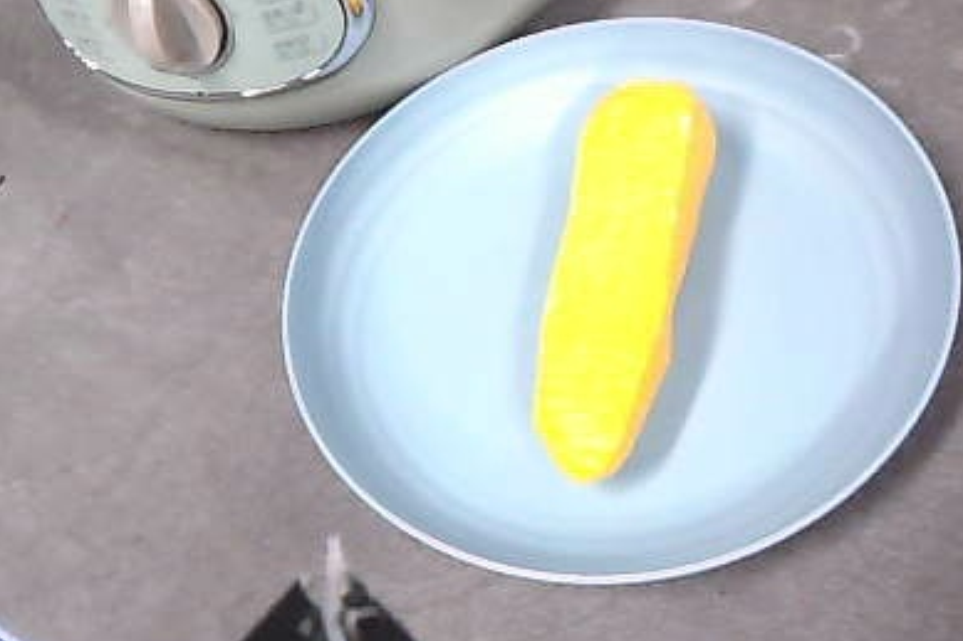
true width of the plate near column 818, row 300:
19.9 cm
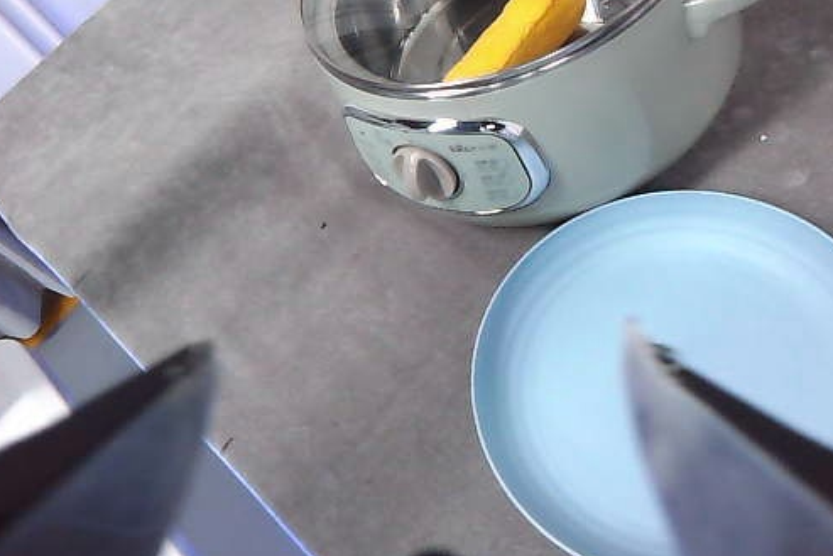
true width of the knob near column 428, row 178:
3.4 cm
